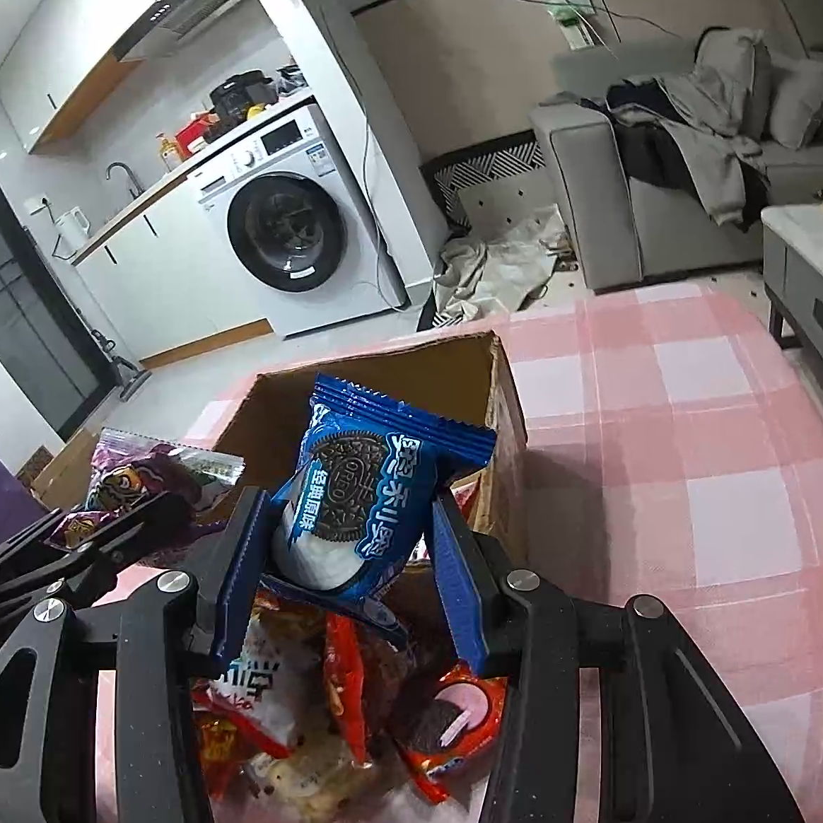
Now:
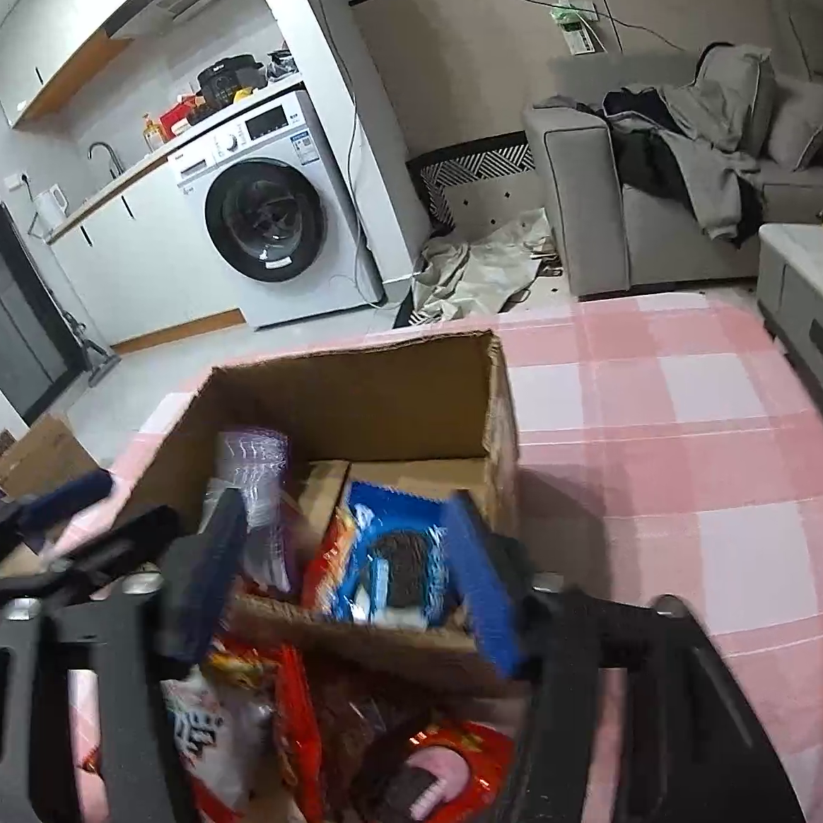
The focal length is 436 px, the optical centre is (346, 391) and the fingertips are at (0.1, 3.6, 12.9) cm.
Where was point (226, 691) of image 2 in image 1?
[281, 641]
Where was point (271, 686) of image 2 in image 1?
[321, 634]
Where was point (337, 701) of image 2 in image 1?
[377, 639]
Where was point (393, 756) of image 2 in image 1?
[425, 694]
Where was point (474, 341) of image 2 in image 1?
[479, 341]
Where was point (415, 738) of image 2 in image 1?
[443, 677]
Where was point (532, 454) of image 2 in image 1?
[538, 437]
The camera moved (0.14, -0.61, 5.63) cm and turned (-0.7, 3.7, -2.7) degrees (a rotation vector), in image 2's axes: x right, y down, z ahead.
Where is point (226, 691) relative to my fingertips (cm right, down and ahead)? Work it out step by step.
In image 1: (281, 641)
Lens distortion: too large to triangulate
Estimated depth: about 18.4 cm
Right of the camera: about -6.3 cm
Down from the camera: about 15.9 cm
Offset = (right, down, depth) - fingertips = (-6.3, 15.9, 18.4) - (0.1, 3.6, 12.9) = (-6.4, 12.3, 5.5) cm
If I closed now, would that point be between the fingertips? no
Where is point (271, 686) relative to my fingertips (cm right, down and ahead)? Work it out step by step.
In image 1: (321, 634)
Lens distortion: too large to triangulate
Estimated depth: about 19.2 cm
Right of the camera: about -4.0 cm
Down from the camera: about 15.8 cm
Offset = (right, down, depth) - fingertips = (-4.0, 15.8, 19.2) - (0.1, 3.6, 12.9) = (-4.1, 12.2, 6.3) cm
If I closed now, would that point be between the fingertips? no
